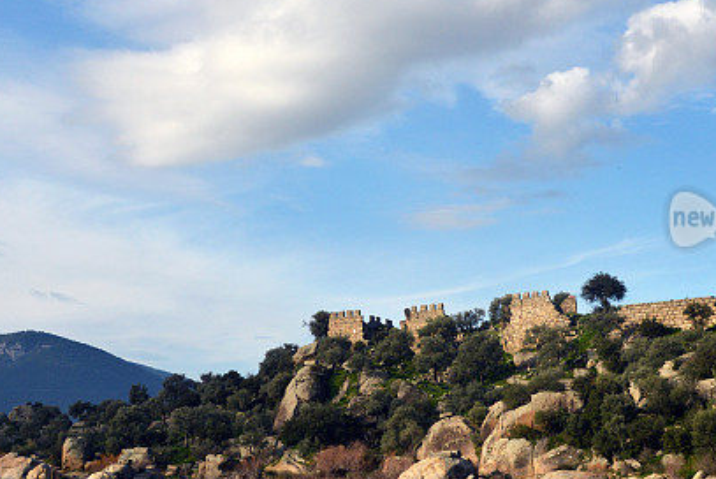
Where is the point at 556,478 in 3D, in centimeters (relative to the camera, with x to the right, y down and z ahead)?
(1485, 1782, 6476)

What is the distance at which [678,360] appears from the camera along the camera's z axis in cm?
8002

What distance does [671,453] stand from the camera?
208 feet

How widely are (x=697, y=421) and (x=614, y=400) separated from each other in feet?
35.7

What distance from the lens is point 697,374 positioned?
74.2 m

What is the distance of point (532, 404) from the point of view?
78569mm

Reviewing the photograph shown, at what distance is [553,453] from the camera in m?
70.2

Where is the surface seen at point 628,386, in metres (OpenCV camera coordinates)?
(24.54, 13.31, 78.31)

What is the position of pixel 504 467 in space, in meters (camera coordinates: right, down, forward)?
(12.30, 19.22, 73.04)

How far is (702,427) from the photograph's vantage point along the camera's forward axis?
60.2 meters

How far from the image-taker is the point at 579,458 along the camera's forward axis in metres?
69.0

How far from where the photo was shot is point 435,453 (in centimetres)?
7984

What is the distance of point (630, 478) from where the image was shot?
62.0 m
